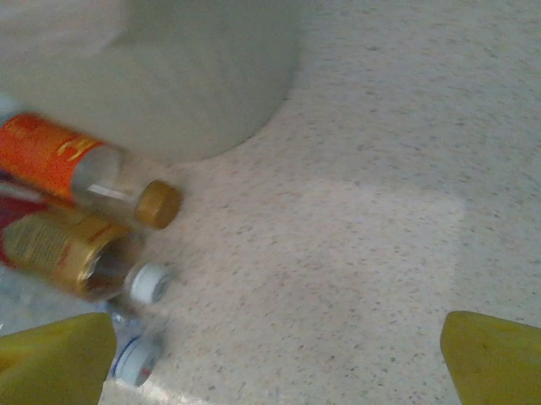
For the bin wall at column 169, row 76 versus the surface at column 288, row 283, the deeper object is the surface at column 288, row 283.
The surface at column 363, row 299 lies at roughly 26.7 cm from the camera.
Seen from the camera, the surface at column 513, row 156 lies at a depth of 27.0 cm.
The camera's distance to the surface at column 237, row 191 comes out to 29.6 cm.
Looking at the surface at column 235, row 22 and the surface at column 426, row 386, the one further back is the surface at column 426, row 386.
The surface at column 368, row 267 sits 27.1 cm from the camera.
